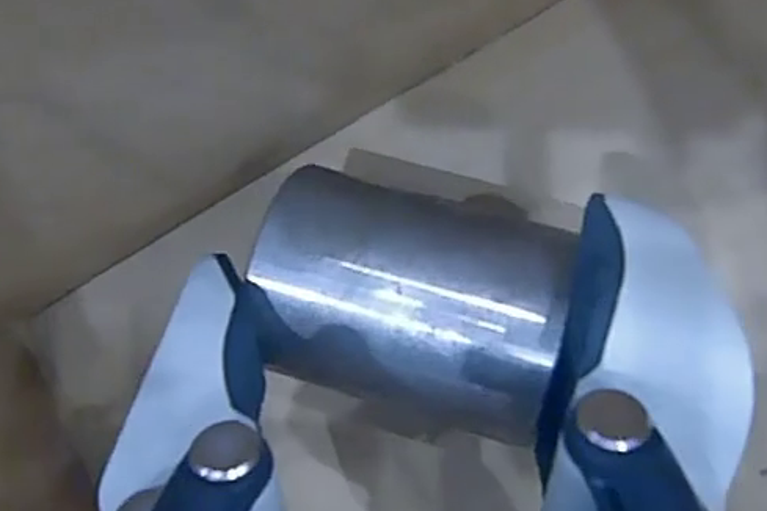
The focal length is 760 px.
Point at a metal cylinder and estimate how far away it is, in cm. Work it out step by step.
Position in the image: (413, 303)
Opposite edges: (377, 402), (434, 198)
Size in the image = √((434 - 377)² + (402 - 198)²) = 212 px
Physical size ≈ 3.3 cm
Distance from the camera = focal length × physical size / size in the image = 760 × 3.3 / 212 = 11.8 cm
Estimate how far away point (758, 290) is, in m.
0.15
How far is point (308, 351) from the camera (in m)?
0.12
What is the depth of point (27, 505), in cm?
16.9
